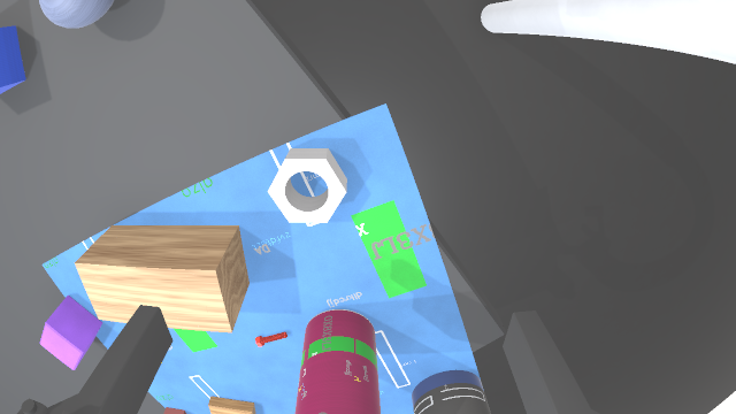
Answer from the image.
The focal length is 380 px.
Between the can @ x=338, y=366 and the bolt @ x=270, y=338, which is nearer the lens?
the can
Guess how far point x=560, y=212 is from the lens.
1.279m
How far is the block @ x=168, y=274 from where the picture was taken?
0.194m
What's the camera's distance to the nut @ x=300, y=202?
0.222m
When you look at this photo, can you tell me which of the two, point x=115, y=196 or point x=656, y=5, is positioned farther away from the camera that took it?
point x=656, y=5
Distance of point x=573, y=71 from the lens?
1.059m
Give the depth of point x=135, y=266 relative to the camera.
0.192m
What's nearer the camera in this picture, point x=696, y=69 or point x=25, y=207?
point x=25, y=207
